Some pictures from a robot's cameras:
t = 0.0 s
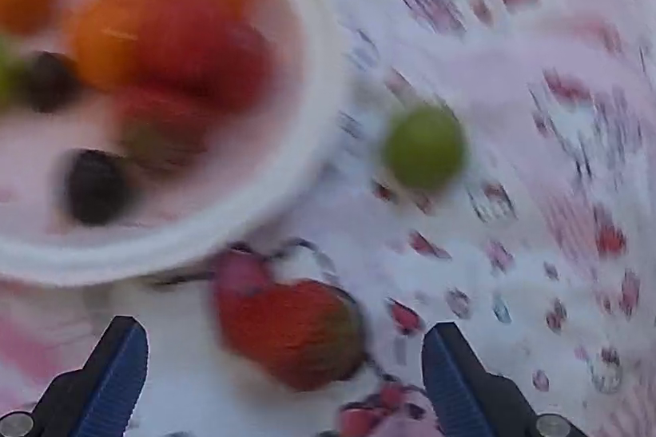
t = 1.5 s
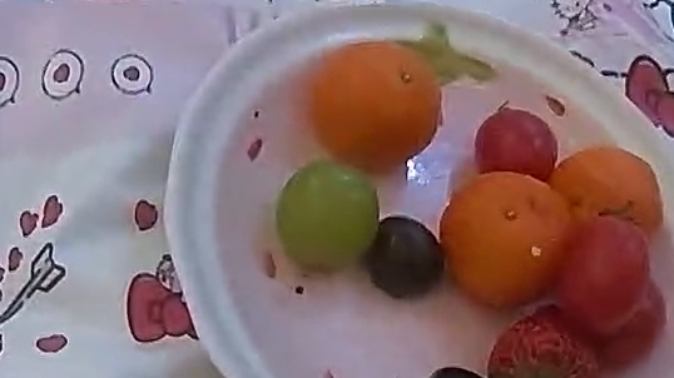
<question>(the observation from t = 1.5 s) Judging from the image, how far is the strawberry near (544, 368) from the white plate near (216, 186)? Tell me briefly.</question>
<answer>Estimated: 11.0 centimeters.</answer>
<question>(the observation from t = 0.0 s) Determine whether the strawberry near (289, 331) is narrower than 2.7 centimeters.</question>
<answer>Nope.</answer>
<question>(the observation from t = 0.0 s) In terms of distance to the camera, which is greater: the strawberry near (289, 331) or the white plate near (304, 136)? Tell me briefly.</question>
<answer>The white plate is the farther one.</answer>
